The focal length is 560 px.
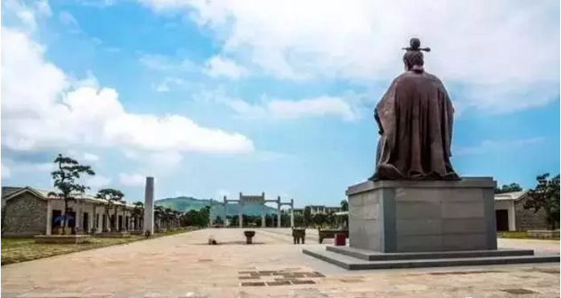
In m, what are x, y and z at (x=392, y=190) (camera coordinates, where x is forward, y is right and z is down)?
(13.37, 2.66, 0.99)

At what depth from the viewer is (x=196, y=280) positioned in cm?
1036

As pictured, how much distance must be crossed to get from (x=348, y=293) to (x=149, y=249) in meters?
16.9

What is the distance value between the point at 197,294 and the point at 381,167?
682 centimetres

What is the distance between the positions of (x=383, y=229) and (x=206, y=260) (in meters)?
5.44

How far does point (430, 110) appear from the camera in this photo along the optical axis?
14508mm

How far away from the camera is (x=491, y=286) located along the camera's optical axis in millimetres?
8750

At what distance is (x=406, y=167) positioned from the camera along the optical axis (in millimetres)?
14297

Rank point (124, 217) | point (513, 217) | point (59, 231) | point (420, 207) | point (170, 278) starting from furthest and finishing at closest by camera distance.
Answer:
point (124, 217) > point (513, 217) > point (59, 231) > point (420, 207) > point (170, 278)

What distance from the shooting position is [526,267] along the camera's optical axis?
1172cm

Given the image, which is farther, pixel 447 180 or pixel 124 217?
pixel 124 217

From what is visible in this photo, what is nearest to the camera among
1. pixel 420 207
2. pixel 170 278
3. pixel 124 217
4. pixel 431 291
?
pixel 431 291

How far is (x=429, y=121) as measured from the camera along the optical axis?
1453cm

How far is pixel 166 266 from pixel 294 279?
4.61 meters

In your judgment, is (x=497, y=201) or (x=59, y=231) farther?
(x=497, y=201)

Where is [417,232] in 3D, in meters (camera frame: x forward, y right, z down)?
(13.35, 3.25, 1.98)

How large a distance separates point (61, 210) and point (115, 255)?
33934mm

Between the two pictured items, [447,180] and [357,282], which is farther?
[447,180]

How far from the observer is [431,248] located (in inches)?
527

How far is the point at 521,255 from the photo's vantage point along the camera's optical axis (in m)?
13.2

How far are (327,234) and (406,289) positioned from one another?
21925 mm

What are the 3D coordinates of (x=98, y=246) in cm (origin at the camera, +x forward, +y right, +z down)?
(2614, -847, 455)

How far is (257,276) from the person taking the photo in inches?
431
